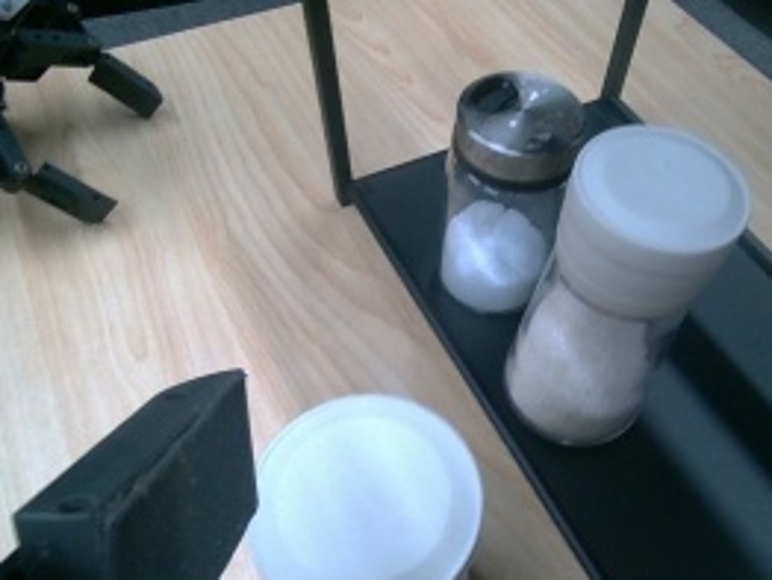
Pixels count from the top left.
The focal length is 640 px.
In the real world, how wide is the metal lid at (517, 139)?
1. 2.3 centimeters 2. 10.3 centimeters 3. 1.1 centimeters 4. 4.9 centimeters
4
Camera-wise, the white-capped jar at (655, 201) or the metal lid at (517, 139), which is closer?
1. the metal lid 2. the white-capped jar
2
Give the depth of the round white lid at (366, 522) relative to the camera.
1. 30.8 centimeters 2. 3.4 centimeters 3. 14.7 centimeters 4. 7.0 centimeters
3
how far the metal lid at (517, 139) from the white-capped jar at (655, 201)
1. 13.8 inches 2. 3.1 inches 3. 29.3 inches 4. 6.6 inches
2
